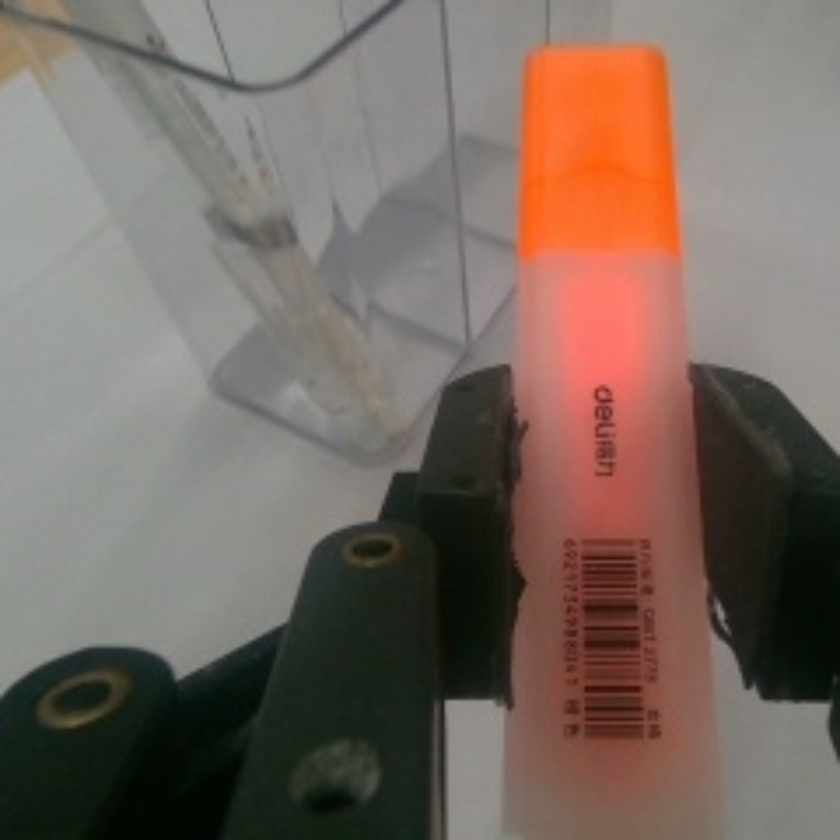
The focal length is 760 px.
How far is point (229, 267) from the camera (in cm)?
14.5
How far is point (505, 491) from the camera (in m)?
0.079
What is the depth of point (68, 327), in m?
0.215
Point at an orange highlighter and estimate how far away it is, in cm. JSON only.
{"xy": [610, 726], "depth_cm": 7.9}
